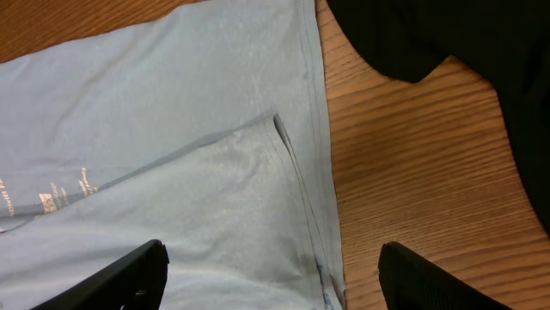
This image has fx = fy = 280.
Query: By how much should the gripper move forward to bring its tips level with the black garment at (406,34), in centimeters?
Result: Approx. 15.4 centimeters
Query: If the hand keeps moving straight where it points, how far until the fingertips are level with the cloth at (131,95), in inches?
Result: Approx. 7.8 inches
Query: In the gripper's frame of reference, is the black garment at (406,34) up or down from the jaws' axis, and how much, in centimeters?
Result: Up: 6.7 centimeters
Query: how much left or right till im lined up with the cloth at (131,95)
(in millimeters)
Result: Left: 140 millimeters
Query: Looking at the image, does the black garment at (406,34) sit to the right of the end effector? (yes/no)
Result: Yes
